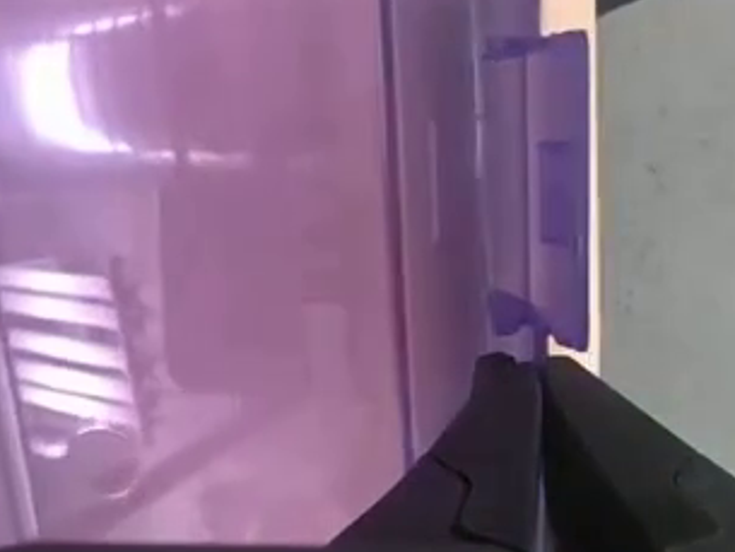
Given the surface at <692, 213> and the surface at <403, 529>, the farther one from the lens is the surface at <692, 213>.
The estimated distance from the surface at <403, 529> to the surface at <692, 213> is 1.276 m.
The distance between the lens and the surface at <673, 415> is 1.287 m.
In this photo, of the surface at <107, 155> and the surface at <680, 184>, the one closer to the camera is the surface at <107, 155>.
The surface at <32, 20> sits 0.142 m from the camera.
